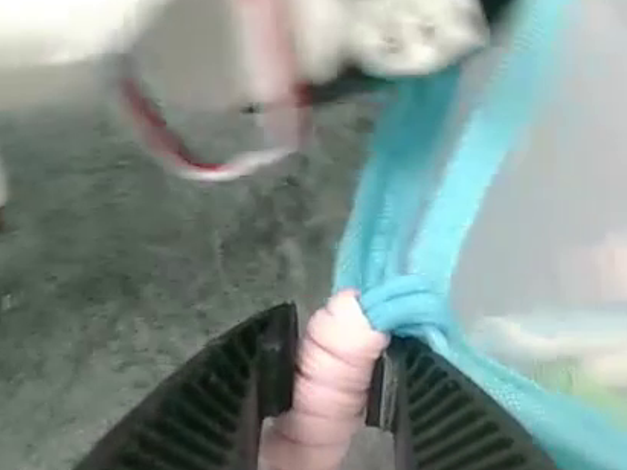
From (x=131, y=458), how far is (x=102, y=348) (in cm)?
16.2

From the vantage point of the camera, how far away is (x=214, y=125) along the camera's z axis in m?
0.25

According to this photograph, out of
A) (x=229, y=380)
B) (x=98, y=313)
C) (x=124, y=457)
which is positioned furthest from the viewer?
(x=98, y=313)

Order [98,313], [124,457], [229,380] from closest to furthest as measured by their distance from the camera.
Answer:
[124,457]
[229,380]
[98,313]

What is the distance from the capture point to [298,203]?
0.831 feet

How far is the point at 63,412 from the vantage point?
0.24 m

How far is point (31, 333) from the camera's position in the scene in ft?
0.80

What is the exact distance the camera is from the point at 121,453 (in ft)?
0.30

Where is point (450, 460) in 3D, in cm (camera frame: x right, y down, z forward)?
(1.9, 3.1, 9.4)

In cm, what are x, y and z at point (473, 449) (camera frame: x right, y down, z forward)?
(2.2, 3.0, 9.5)

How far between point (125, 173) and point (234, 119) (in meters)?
0.04

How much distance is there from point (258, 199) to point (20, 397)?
10.4 centimetres

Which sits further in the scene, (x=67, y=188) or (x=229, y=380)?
(x=67, y=188)

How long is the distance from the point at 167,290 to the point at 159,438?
156 millimetres

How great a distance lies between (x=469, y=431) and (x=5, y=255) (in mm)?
196

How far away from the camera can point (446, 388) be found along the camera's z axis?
0.360 ft

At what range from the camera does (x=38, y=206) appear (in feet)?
0.81

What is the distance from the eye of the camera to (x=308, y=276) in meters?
0.25

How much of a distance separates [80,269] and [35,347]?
3.0cm

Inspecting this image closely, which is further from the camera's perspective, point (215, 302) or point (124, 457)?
point (215, 302)

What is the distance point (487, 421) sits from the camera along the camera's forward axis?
0.10 m

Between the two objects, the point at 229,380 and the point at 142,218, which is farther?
the point at 142,218

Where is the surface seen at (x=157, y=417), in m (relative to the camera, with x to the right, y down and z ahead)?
(-0.022, 0.026, 0.100)
